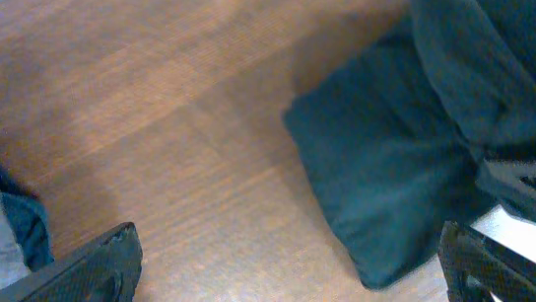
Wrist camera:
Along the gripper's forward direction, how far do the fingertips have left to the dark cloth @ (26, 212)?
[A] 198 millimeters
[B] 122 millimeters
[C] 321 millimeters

B

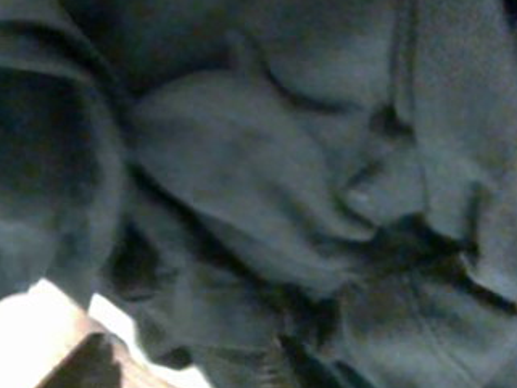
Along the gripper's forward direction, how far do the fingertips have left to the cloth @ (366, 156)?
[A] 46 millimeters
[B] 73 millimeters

B

